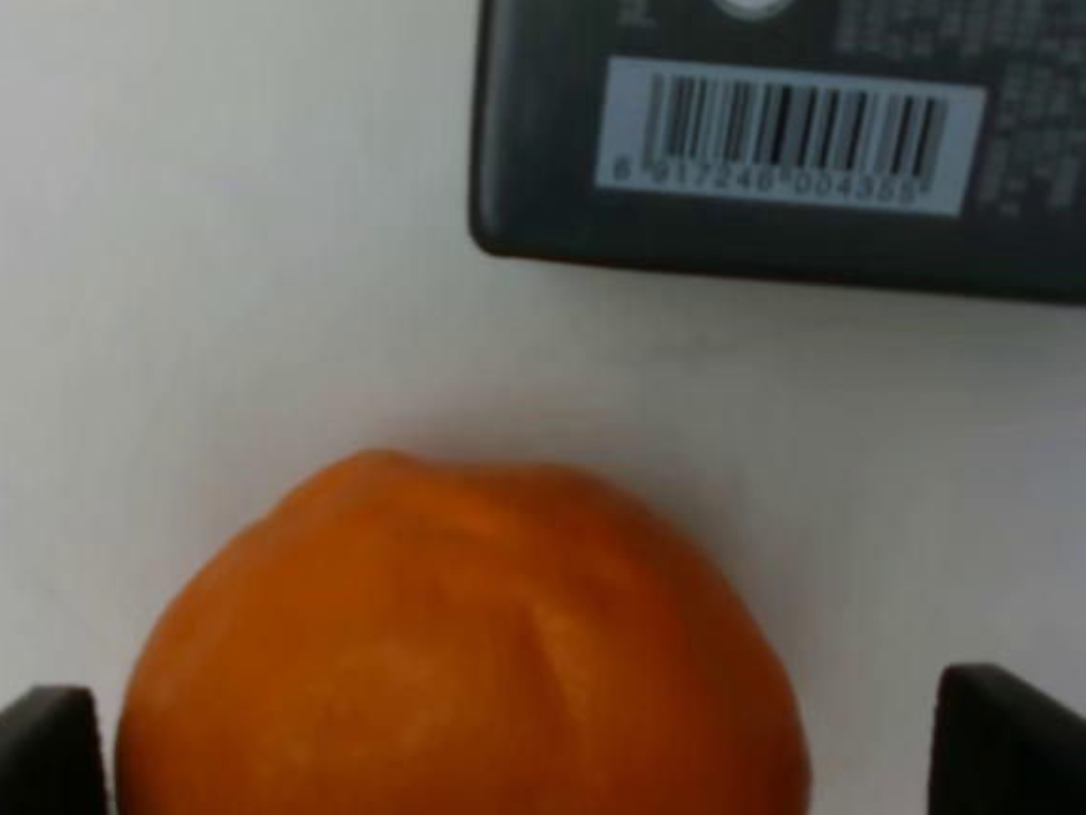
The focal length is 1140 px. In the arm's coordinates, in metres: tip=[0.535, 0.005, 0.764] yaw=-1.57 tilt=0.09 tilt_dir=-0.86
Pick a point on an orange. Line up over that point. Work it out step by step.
Orange: at (463, 685)
Going straight down, the gripper lands at: (524, 741)
Offset right in the picture ≈ -0.007 m
Offset up in the picture ≈ 0.012 m
Picture right, in the arm's axes = (cos(yaw), sin(yaw)) = (cos(-1.57), sin(-1.57)) = (0.001, -1.000)
Picture up, in the arm's axes = (-sin(yaw), cos(yaw)) = (1.000, 0.001)
Move = offset right × picture right + offset up × picture up = -0.007 × (0.001, -1.000) + 0.012 × (1.000, 0.001) = (0.012, 0.007) m
Goal = tip + move = (0.535, 0.005) + (0.012, 0.007) = (0.547, 0.012) m
Length of the move = √(0.012² + 0.007²) = 0.014 m
Lined up already (within 0.02 m)? 0.014 < 0.02, so yes
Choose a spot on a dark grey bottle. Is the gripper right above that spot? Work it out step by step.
Dark grey bottle: at (785, 135)
Going straight down, the gripper lands at: (524, 741)
Offset right in the picture ≈ 0.029 m
Offset up in the picture ≈ 0.060 m
Picture right, in the arm's axes = (cos(yaw), sin(yaw)) = (cos(-1.57), sin(-1.57)) = (0.001, -1.000)
Picture up, in the arm's axes = (-sin(yaw), cos(yaw)) = (1.000, 0.001)
Move = offset right × picture right + offset up × picture up = 0.029 × (0.001, -1.000) + 0.060 × (1.000, 0.001) = (0.060, -0.029) m
Goal = tip + move = (0.535, 0.005) + (0.060, -0.029) = (0.595, -0.024) m
Length of the move = √(0.060² + (-0.029)²) = 0.067 m
Lined up (within 0.02 m)? 0.067 ≥ 0.02, so no
